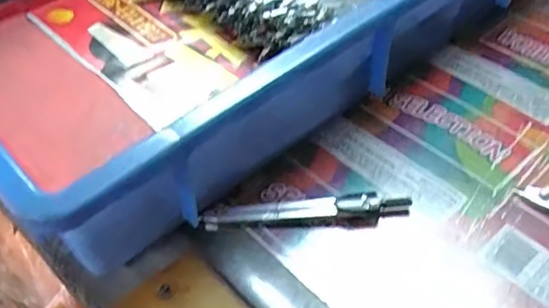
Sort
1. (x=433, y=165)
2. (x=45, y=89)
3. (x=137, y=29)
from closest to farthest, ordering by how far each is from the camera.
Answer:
(x=433, y=165), (x=45, y=89), (x=137, y=29)

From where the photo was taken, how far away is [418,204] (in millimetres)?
316

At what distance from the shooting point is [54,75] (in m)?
0.39

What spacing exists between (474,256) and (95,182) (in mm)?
193

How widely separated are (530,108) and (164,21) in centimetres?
27.2

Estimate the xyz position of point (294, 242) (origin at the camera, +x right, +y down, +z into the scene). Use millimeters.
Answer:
(11, 47, 302)

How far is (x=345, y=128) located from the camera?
35.9 centimetres

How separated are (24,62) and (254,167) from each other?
0.631 ft

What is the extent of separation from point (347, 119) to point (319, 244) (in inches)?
3.84

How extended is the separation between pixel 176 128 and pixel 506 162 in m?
0.20

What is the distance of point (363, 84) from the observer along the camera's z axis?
1.165ft

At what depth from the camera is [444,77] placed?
0.39 m

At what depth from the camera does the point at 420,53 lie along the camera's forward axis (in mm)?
390

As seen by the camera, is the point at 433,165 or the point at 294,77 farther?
the point at 433,165

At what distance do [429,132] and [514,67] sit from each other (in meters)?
0.09

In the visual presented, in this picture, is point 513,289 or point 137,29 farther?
point 137,29

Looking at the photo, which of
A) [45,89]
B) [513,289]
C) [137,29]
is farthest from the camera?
[137,29]

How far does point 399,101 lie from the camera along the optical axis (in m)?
0.38

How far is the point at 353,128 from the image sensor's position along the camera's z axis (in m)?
0.36

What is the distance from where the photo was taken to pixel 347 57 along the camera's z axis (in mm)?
321

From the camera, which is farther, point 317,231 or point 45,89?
point 45,89

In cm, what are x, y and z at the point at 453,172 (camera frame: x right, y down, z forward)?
(10.5, 1.1, 33.2)

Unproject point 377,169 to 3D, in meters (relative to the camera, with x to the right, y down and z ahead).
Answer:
(0.061, 0.009, 0.336)
